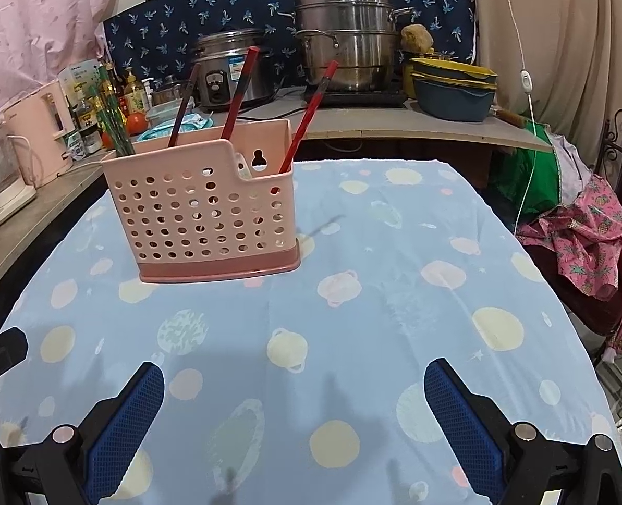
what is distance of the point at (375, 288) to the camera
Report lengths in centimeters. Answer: 30.7 cm.
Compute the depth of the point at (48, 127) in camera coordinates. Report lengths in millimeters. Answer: 559 mm.
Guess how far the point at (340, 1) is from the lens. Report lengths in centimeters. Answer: 63.8 cm.
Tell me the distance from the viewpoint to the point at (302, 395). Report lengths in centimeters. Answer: 22.3 cm.
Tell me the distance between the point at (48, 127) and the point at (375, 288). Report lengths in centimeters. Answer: 82.9 cm.
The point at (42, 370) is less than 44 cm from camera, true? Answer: Yes.
